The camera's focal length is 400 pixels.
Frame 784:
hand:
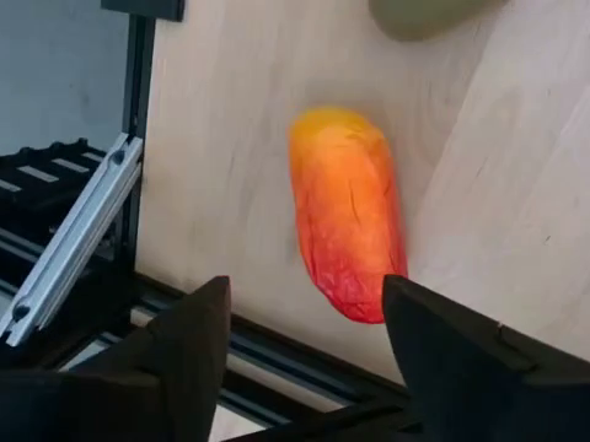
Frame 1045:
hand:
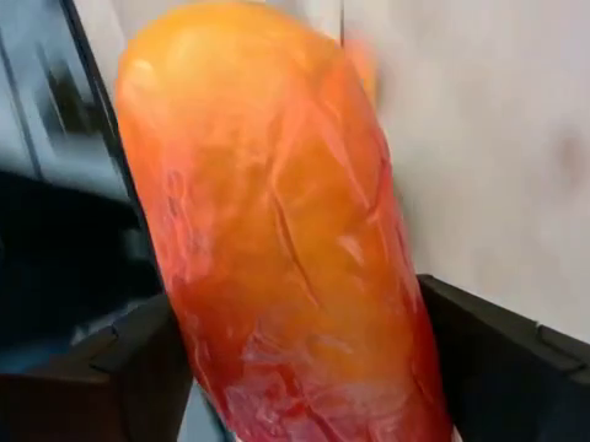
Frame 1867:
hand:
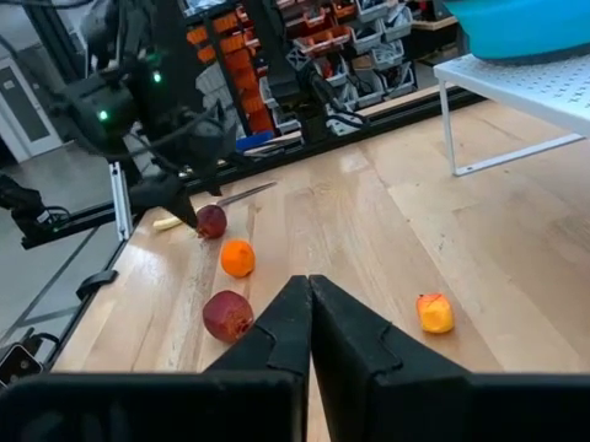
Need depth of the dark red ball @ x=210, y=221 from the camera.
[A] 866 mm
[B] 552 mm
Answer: [B] 552 mm
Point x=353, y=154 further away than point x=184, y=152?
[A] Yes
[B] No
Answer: [A] Yes
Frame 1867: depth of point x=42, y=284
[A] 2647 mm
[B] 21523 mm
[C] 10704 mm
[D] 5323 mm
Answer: [A] 2647 mm
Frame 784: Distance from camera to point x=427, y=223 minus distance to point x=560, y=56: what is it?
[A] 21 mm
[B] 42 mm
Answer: [B] 42 mm
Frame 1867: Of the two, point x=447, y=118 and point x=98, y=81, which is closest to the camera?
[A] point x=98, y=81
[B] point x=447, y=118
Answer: [A] point x=98, y=81
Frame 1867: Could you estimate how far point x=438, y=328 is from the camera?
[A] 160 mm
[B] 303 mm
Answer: [B] 303 mm
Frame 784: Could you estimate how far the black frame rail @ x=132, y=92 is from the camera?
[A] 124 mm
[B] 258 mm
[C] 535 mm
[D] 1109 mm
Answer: [B] 258 mm
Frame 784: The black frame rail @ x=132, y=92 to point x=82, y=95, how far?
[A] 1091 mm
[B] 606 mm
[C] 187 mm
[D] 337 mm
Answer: [A] 1091 mm
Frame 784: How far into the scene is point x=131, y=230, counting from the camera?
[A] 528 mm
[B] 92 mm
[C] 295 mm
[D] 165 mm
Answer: [C] 295 mm
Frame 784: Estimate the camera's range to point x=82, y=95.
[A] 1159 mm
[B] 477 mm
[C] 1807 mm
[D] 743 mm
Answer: [A] 1159 mm
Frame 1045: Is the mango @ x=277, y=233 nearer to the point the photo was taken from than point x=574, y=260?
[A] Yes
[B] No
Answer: [A] Yes
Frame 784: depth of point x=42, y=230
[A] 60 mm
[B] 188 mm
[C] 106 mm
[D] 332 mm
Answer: [D] 332 mm
